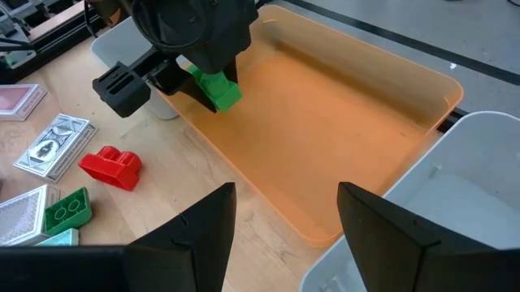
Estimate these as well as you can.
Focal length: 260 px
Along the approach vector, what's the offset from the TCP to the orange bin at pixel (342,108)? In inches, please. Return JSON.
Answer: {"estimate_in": 8.1}
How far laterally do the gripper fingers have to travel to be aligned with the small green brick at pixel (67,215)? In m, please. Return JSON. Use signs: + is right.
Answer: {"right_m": -0.222}
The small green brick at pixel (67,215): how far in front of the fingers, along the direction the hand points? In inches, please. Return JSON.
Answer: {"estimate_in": 5.6}
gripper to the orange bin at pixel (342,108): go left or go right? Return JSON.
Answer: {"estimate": "right"}
